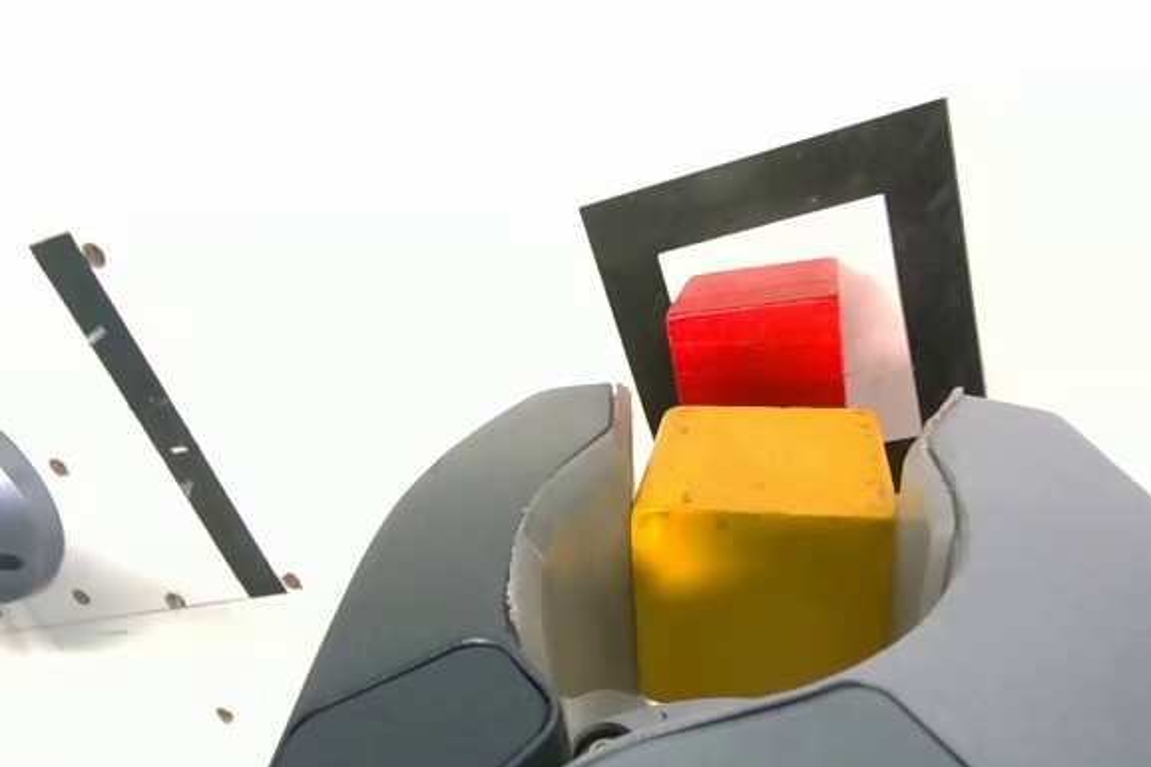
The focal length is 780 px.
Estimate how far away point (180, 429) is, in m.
0.286
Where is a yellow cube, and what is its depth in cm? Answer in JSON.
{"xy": [767, 556], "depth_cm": 11.3}
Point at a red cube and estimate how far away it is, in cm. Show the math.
Location: (759, 329)
Edges: (668, 333), (843, 333)
Span in pixels = 843 - 668 = 175 px
Actual span ≈ 4.1 cm
Distance from the camera = focal length × actual span / span in pixels = 780 × 4.1 / 175 = 18.3 cm
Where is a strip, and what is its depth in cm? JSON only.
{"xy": [150, 415], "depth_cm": 28.6}
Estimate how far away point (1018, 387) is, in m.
0.214
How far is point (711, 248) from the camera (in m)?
0.214
